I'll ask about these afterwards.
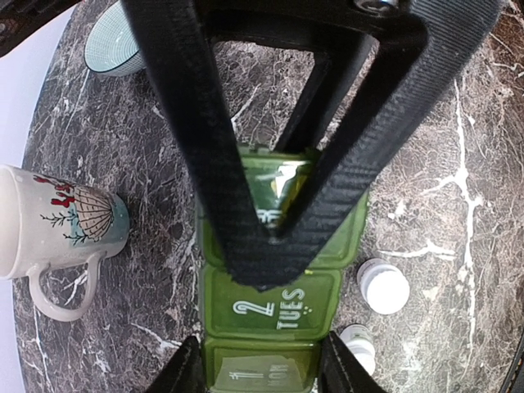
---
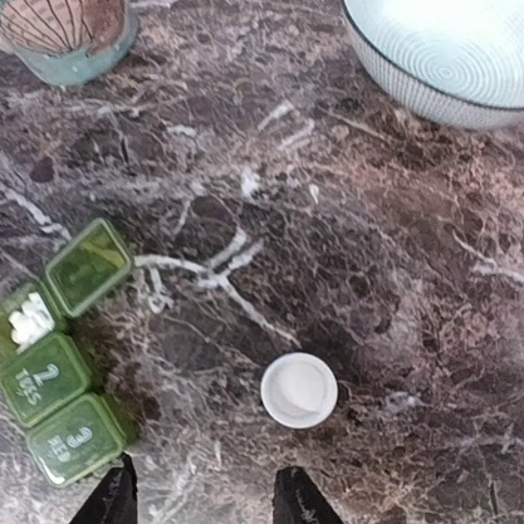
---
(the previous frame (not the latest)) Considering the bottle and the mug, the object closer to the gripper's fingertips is the bottle.
